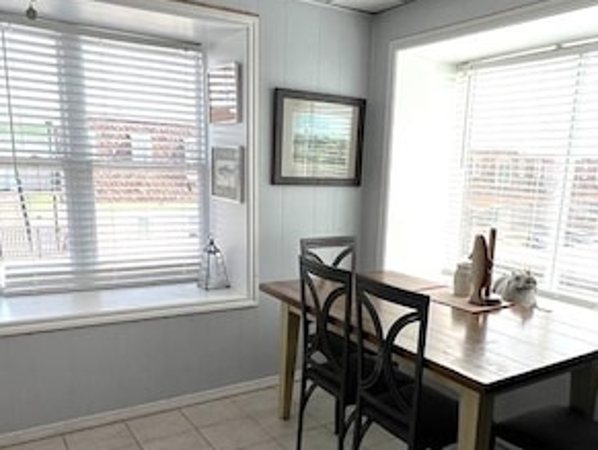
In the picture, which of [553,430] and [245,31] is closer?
[553,430]

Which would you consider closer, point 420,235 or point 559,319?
point 559,319

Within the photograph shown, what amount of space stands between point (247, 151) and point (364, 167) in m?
0.86

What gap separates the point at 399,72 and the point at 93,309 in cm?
223

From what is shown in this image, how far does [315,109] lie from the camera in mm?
3388

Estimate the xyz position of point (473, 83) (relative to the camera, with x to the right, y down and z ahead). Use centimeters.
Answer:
(110, -86, 345)

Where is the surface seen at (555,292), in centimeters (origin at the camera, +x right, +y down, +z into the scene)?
(140, 38, 285)

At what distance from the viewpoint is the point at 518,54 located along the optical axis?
313cm

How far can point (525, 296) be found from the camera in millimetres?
2545

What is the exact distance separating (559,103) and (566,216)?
23.8 inches

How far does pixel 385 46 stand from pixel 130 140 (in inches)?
64.6

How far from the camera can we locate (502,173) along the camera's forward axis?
324 centimetres

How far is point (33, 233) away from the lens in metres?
3.08

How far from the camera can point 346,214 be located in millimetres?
3632

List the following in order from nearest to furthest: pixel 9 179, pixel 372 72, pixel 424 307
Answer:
1. pixel 424 307
2. pixel 9 179
3. pixel 372 72

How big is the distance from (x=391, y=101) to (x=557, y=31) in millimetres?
987

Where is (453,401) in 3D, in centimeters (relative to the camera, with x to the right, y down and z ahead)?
(65, 75, 217)

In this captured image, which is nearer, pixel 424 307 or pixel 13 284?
pixel 424 307

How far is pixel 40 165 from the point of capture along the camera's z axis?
10.1ft

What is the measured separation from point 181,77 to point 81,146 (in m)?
0.74

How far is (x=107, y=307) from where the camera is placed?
2.97 m

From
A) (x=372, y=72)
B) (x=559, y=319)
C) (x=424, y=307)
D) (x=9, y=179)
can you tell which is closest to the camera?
(x=424, y=307)

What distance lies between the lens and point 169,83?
341cm
